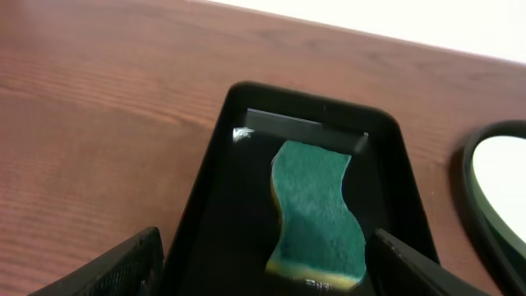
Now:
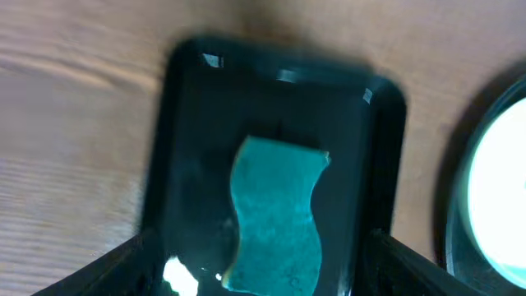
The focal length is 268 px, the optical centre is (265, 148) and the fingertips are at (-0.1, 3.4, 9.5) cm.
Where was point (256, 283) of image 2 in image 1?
[303, 252]
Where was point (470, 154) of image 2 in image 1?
[468, 166]
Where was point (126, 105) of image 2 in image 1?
[191, 135]
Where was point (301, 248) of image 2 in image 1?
[342, 224]
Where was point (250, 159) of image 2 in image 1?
[287, 154]
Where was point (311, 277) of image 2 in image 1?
[358, 255]
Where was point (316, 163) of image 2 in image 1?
[341, 160]
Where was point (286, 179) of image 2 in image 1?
[318, 169]
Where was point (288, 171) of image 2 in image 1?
[319, 164]
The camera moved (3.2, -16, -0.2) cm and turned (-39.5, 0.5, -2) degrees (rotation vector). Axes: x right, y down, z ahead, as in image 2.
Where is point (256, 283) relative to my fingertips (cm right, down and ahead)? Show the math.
Match in image 1: (303, 252)
Lens distortion: small
Corrected for the turn = (303, 252) rotated by (39.5, -0.5, 2) degrees = (300, 61)
Disparity in y = 61 - 283 = -222 px
Pixels from centre = 61 - 148 = -87 px
Depth = (focal length × move down - pixels from centre × move ahead) / disparity = (268 × (-16) - (-87) × (-0.2)) / (-222) = (-4288 - 17.4) / (-222) = -4305.4 / (-222) = 19.4 cm
Right of the camera = (x - centre x) × depth / focal length = (256 - 265) × 19.4 / 268 = -0.7 cm
Down from the camera = (y - centre y) × depth / focal length = (283 - 148) × 19.4 / 268 = 9.8 cm
From the fingertips = (right, down, depth) - fingertips = (-0.7, 9.8, 19.4) - (-0.1, 3.4, 9.5) = (-0.6, 6.4, 9.9) cm
Between the fingers? no
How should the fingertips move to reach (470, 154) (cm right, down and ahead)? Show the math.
Match in image 1: (468, 166)
Lens distortion: small
Corrected for the turn = (468, 166) rotated by (39.5, -0.5, 2) degrees = (510, -34)
Disparity in y = -34 - 154 = -188 px
Pixels from centre = -34 - 148 = -182 px
Depth = (focal length × move down - pixels from centre × move ahead) / disparity = (268 × (-16) - (-182) × (-0.2)) / (-188) = (-4288 - 36.4) / (-188) = -4324.4 / (-188) = 23.0 cm
Right of the camera ≈ 17.9 cm
Down from the camera ≈ 0.5 cm
From the fingertips = (right, down, depth) - fingertips = (17.9, 0.5, 23.0) - (-0.1, 3.4, 9.5) = (18.0, -2.9, 13.5) cm
Between the fingers? no
